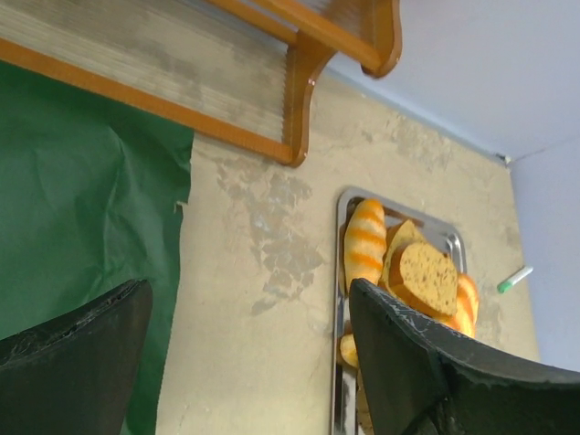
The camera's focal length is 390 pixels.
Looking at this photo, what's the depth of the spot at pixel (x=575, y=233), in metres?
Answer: About 0.726 m
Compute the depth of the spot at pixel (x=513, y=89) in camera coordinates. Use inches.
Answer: About 24.5 in
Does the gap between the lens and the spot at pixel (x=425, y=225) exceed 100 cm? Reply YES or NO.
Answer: NO
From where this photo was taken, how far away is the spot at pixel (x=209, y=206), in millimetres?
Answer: About 400 mm
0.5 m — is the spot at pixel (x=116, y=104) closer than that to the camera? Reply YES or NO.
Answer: YES
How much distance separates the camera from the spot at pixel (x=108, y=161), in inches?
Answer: About 9.8 in
